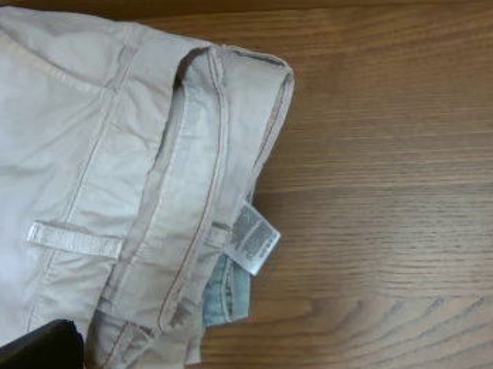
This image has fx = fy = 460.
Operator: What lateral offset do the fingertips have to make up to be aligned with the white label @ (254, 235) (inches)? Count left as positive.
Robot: +1.4
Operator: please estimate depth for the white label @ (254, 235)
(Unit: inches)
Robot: 12.9
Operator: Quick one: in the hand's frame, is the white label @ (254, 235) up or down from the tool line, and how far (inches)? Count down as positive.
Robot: +4.1
